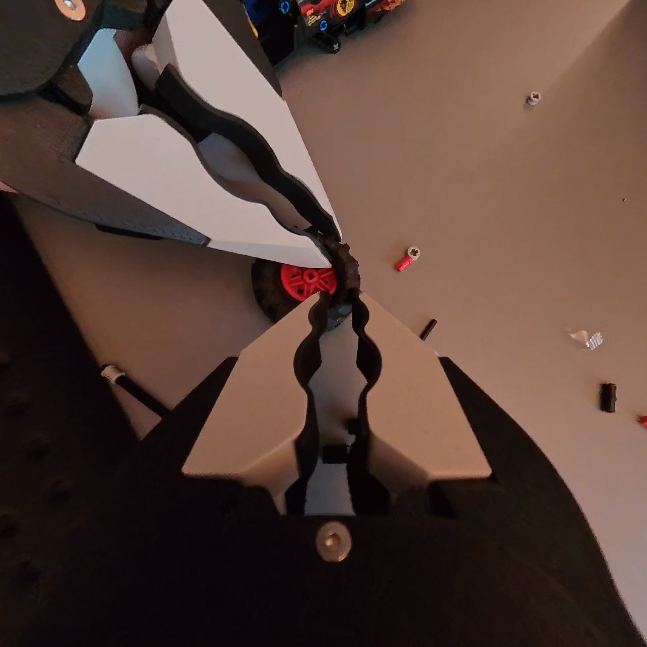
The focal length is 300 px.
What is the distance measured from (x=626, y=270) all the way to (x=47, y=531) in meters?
0.330

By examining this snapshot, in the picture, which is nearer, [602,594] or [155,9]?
[602,594]

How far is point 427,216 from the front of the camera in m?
0.188

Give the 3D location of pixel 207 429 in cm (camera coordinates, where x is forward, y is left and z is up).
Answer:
(7.3, 2.7, -2.5)

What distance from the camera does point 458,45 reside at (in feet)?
0.710

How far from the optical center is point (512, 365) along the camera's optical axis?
0.551 ft

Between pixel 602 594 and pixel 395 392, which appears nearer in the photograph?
pixel 602 594

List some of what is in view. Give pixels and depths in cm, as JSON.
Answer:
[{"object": "red wheel", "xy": [308, 281], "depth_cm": 15.9}, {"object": "half-built truck", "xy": [347, 2], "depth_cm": 18.2}]

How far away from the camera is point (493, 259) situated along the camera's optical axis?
7.16 inches

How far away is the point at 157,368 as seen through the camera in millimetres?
167

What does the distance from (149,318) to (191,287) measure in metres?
0.028

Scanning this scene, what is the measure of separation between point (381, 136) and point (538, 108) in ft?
0.370

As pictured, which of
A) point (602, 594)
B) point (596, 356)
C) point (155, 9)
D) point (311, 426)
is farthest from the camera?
point (596, 356)

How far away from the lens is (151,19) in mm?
99

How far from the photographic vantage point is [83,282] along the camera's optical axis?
6.98 inches

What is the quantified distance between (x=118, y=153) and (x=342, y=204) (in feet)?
0.401

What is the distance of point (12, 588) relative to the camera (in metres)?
0.127

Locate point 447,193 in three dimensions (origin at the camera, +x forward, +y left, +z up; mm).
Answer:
(192, -79, 82)
